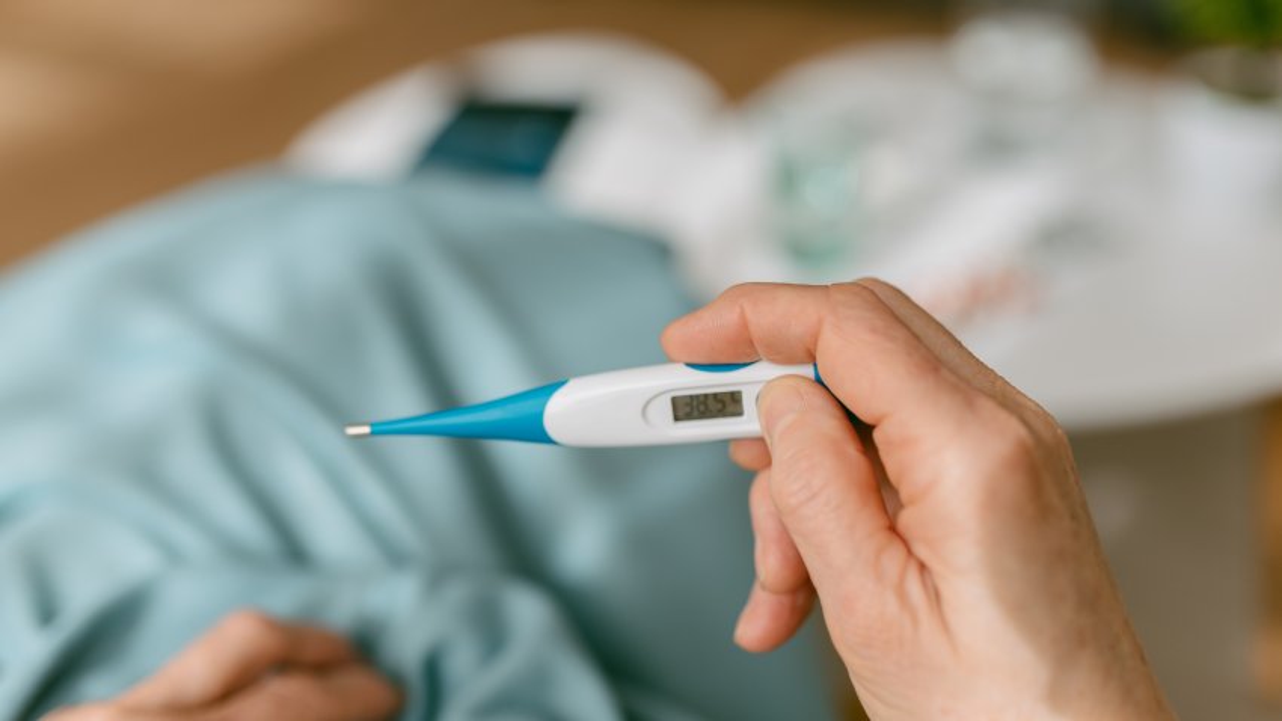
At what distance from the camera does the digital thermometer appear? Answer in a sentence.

Its depth is about 19.3 inches.

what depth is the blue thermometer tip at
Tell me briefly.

19.3 inches or so.

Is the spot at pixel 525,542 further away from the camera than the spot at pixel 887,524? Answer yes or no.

Yes.

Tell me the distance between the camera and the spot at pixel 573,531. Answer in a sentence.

The depth is 24.6 inches.

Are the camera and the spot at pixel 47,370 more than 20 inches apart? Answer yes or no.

Yes.

